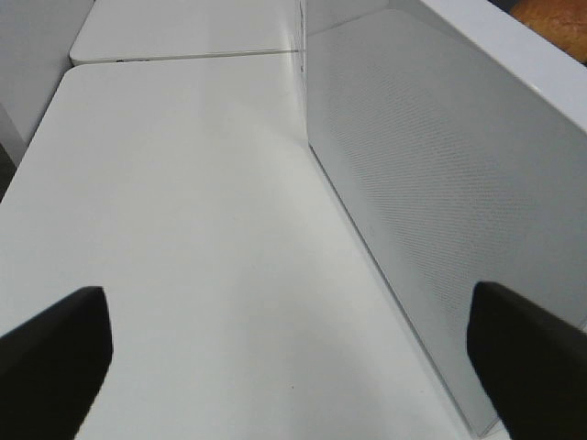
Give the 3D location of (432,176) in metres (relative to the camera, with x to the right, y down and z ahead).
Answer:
(0.089, -0.015, 0.289)

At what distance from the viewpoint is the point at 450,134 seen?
0.847 ft

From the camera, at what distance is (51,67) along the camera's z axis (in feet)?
2.091

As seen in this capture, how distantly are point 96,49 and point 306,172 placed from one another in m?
0.418

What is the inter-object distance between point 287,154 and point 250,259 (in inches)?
5.93

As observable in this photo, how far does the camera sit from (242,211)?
18.63 inches

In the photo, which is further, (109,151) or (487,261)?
(109,151)

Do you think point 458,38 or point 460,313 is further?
point 460,313

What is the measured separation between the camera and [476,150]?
0.239 m

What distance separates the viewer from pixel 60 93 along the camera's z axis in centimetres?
62.5

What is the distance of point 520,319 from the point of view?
9.8 cm

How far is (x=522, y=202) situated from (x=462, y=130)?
2.01 inches

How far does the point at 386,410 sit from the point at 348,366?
41mm

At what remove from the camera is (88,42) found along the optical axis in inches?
27.94

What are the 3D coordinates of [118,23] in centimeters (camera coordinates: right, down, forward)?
(-28.4, -29.0, 75.0)

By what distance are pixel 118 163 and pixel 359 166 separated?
0.291 meters

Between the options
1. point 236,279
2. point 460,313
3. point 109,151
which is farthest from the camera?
point 109,151

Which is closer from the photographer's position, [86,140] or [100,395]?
[100,395]

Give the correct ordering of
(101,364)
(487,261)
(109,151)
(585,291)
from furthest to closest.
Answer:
(109,151), (487,261), (585,291), (101,364)

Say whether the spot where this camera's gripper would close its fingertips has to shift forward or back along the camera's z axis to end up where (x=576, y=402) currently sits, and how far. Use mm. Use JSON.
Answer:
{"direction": "back", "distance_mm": 40}

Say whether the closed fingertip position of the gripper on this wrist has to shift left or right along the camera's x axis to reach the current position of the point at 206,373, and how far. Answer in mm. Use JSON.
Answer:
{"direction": "left", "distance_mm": 67}

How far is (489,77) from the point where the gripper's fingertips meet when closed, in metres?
0.161

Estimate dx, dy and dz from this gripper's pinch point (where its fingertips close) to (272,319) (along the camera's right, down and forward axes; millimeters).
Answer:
(-16, 71, 269)

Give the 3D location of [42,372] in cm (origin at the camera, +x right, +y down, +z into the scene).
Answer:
(-4.9, 3.4, 9.0)

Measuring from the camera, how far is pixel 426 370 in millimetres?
357

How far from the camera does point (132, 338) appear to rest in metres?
0.382

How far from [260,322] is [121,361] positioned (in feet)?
0.378
